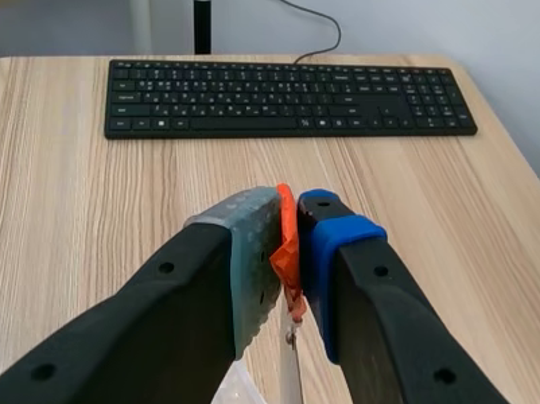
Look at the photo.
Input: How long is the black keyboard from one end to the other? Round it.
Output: I make the black keyboard about 0.41 meters.
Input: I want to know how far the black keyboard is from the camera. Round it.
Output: 0.56 meters.
